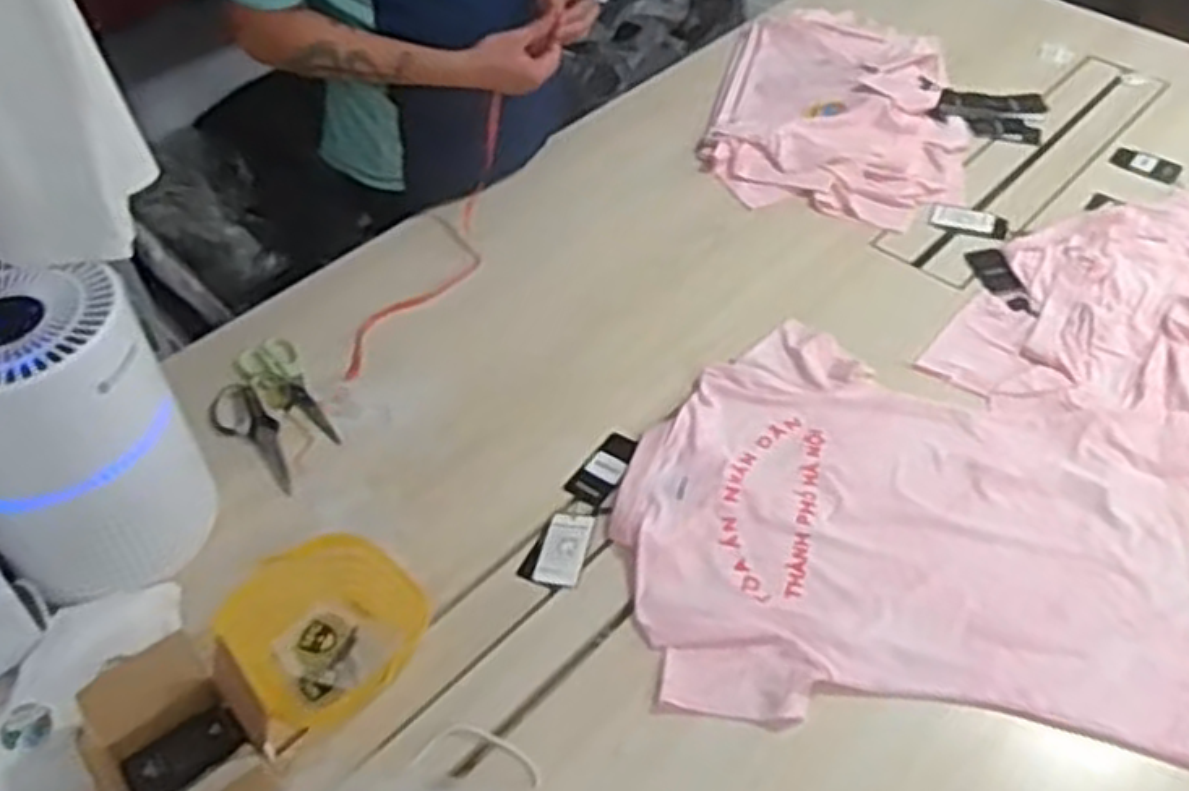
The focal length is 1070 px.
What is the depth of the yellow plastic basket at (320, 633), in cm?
97.6
